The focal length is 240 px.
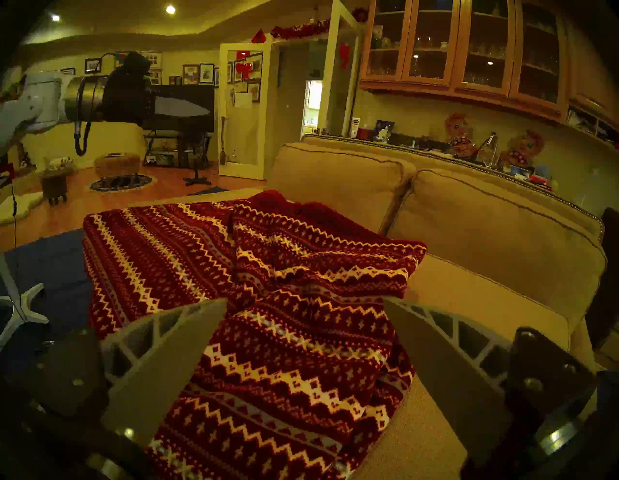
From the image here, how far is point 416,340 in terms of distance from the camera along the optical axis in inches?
3.29

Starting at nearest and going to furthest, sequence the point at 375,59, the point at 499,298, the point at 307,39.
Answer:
the point at 499,298 → the point at 375,59 → the point at 307,39

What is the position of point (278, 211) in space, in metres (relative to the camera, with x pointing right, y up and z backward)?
(-0.061, 0.062, -0.549)

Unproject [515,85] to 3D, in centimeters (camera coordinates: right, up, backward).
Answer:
(144.7, 105.1, -124.6)

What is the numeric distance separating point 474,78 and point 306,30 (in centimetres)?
207.6

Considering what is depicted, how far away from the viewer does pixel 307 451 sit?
19.0cm

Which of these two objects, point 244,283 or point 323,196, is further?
point 323,196

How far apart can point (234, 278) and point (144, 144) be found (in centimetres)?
532.3

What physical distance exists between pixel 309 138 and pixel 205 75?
4.38m

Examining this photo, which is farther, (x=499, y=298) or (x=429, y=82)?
(x=429, y=82)

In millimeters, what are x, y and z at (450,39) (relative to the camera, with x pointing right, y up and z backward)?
(1105, 1501, -1437)

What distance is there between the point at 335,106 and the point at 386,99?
54.8 cm

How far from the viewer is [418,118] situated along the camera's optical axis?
2.06m

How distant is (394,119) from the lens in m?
2.22

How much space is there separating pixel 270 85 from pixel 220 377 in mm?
3880

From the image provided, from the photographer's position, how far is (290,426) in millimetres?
211

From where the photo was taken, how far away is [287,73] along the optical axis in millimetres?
3414

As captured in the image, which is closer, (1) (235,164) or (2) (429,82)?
(2) (429,82)

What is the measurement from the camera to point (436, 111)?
193.6cm

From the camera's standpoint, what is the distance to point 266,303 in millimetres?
357

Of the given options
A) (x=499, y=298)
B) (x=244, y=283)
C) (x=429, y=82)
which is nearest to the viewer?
(x=244, y=283)

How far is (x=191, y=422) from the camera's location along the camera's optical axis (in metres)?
0.21

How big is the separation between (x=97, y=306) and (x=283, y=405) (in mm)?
360
